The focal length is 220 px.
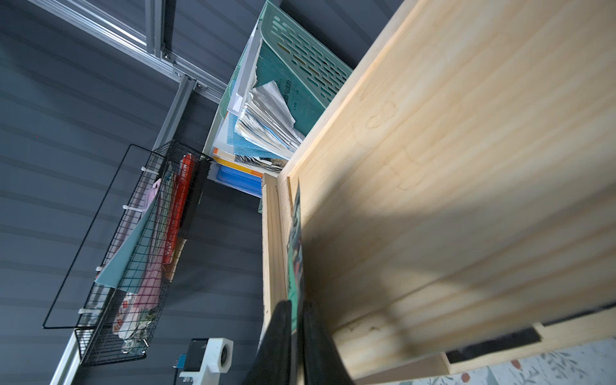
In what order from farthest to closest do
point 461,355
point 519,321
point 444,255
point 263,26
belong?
point 263,26 → point 461,355 → point 444,255 → point 519,321

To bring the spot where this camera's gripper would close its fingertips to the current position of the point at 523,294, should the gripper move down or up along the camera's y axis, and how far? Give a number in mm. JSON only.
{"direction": "up", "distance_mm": 21}

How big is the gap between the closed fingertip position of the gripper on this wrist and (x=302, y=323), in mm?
17

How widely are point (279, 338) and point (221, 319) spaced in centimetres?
60.6

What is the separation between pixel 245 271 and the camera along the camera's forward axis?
24.45 inches

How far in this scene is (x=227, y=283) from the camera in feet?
1.937

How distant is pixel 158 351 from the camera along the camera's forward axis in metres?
0.494

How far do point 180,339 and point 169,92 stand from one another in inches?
23.28

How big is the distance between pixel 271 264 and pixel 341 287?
0.218ft

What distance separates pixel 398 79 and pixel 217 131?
0.508 metres

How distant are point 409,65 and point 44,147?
66.8 centimetres

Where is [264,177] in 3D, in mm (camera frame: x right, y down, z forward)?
(-39, -12, 244)

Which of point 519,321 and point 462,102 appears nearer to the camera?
point 519,321

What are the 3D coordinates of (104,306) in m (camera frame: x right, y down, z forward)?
(-0.394, 0.224, 0.439)

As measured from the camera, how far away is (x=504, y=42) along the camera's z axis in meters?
0.093

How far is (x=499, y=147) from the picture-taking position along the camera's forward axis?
8.2 cm

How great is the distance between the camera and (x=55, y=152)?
45.0cm

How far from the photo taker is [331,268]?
5.37 inches

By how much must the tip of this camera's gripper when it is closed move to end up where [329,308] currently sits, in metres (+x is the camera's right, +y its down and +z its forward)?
(0.018, 0.015, 0.032)

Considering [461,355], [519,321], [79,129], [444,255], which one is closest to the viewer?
[519,321]

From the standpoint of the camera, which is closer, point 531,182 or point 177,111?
point 531,182

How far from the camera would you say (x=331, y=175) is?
17.0cm

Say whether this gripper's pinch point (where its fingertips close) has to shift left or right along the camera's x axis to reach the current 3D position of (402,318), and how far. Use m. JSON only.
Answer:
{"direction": "right", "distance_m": 0.043}

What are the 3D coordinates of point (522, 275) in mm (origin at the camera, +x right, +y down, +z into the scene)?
(69, 25, 67)

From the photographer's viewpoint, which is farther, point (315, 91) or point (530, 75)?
point (315, 91)

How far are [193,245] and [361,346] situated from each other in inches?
21.85

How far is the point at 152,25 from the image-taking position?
1.573 feet
